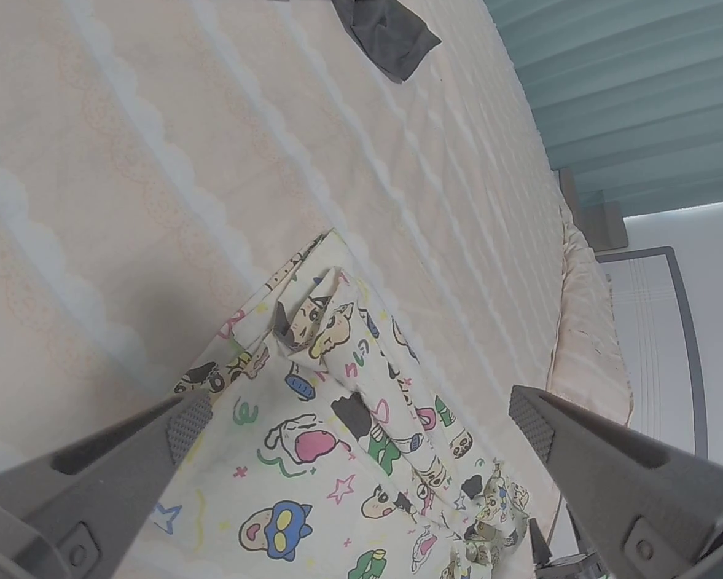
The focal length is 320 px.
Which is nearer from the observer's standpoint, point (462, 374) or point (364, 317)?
point (364, 317)

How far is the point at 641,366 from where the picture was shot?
0.89 meters

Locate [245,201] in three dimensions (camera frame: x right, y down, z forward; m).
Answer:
(-0.069, -0.050, 0.175)

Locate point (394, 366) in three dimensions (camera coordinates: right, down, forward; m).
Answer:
(0.023, 0.056, 0.229)

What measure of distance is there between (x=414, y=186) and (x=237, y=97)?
0.19m

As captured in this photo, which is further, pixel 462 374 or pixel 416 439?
pixel 462 374

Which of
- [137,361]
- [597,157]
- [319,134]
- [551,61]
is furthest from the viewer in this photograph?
[597,157]

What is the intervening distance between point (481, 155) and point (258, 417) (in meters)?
0.48

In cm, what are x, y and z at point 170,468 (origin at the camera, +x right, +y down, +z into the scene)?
(-5.2, 5.1, 7.5)

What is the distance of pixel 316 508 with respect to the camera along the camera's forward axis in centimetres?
18.9

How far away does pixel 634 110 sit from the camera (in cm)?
97.3

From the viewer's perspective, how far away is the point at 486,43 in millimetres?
644

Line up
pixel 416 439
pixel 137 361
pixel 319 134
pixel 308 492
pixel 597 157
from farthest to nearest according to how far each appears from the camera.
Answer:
pixel 597 157 > pixel 416 439 > pixel 319 134 > pixel 308 492 > pixel 137 361

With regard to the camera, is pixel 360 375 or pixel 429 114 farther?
pixel 429 114

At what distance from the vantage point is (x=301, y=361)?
0.618 ft

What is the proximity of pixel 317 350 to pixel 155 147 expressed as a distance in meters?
0.15

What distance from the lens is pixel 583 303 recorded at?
829 millimetres

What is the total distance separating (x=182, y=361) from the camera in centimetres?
14.7

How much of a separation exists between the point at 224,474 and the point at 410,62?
14.74 inches

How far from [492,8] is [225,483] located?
158.2 cm

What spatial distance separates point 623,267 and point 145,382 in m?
1.64

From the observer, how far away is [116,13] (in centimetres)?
10.7

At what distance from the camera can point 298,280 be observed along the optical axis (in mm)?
191
